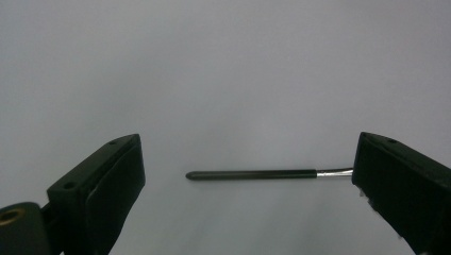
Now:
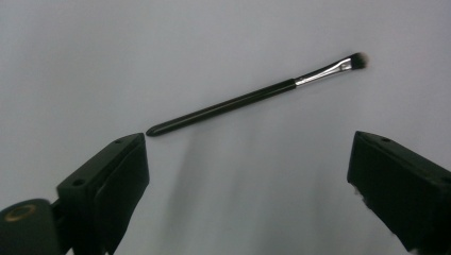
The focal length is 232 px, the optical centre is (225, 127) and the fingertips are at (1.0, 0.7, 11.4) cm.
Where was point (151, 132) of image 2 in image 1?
[190, 175]
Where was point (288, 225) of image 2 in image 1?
out of view
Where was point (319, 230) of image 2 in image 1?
out of view
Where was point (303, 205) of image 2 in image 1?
out of view
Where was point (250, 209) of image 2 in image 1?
out of view
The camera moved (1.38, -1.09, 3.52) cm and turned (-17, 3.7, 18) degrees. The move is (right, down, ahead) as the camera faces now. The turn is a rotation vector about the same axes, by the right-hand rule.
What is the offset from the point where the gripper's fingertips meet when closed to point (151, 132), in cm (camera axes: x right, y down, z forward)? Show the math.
In image 1: (190, 175)
Lens distortion: small
Without the rotation = (190, 175) rotated by (17, -3.7, -18) degrees = (181, 117)
Shift in x = 181 - 151 = 30 px
Pixels from centre = 181 - 225 = -44 px
Depth = (focal length · move right - pixels from centre · move ahead) / shift = (232 · 1.38 - (-44) · 3.52) / 30 = (320.16 - (-154.88)) / 30 = 475.04 / 30 = 15.8 cm
Right of the camera = (x - centre x) · depth / focal length = (151 - 225) · 15.8 / 232 = -5.0 cm
Down from the camera = (y - centre y) · depth / focal length = (132 - 127) · 15.8 / 232 = 0.3 cm
Offset = (right, down, depth) - fingertips = (-5.0, 0.3, 15.8) - (1.0, 0.7, 11.4) = (-6.0, -0.4, 4.4) cm
Between the fingers? no
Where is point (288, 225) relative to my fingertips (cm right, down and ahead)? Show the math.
In image 1: out of view, so can't triangulate
Estimated depth ≈ 15.5 cm
Right of the camera = (x - centre x) · depth / focal length = (288 - 225) · 15.5 / 232 = 4.2 cm
Down from the camera = (y - centre y) · depth / focal length = (225 - 127) · 15.5 / 232 = 6.5 cm
Offset = (right, down, depth) - fingertips = (4.2, 6.5, 15.5) - (1.0, 0.7, 11.4) = (3.2, 5.8, 4.1) cm
Between the fingers? no
